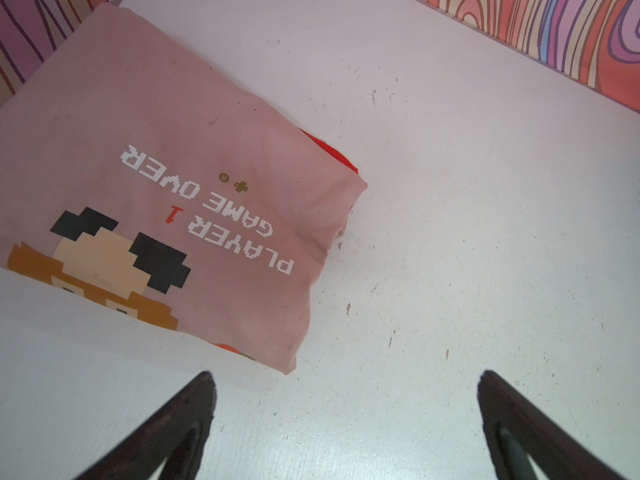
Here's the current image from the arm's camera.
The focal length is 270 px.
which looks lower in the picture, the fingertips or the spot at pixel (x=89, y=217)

the fingertips

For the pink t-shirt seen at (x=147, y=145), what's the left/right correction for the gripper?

14.2cm to the left

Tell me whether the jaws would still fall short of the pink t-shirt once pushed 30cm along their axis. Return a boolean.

false

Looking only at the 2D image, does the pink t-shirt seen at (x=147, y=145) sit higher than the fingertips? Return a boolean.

true

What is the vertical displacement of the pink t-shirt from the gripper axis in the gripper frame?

5.5cm up

